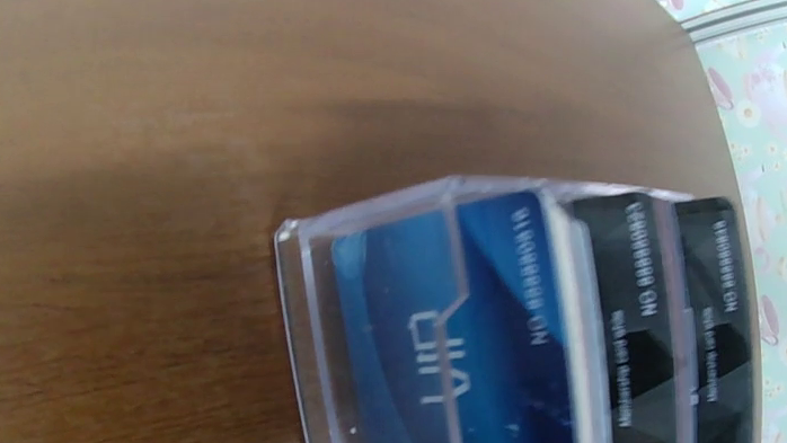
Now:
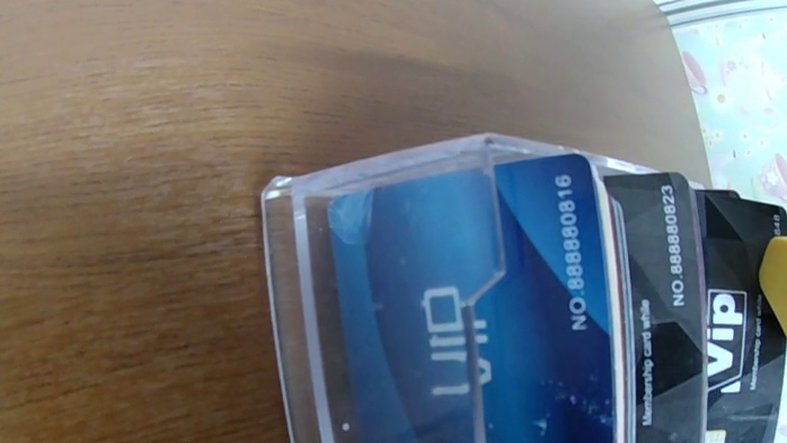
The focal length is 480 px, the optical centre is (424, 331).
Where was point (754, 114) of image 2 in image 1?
[780, 126]
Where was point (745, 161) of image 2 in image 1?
[774, 175]
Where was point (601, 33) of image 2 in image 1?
[615, 57]
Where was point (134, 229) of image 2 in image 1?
[185, 254]
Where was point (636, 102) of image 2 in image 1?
[653, 122]
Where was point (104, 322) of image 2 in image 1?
[160, 328]
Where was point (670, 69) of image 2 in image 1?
[692, 87]
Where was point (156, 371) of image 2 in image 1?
[202, 368]
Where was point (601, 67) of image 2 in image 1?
[615, 91]
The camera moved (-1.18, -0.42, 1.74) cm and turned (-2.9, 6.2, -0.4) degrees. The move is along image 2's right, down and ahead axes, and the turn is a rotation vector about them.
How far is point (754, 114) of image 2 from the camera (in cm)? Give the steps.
Same point in image 1: (780, 126)
Lens distortion: too large to triangulate
Depth ~ 43.5 cm
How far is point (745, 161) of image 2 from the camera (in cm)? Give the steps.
Same point in image 1: (774, 175)
Lens distortion: too large to triangulate
Depth ~ 46.3 cm
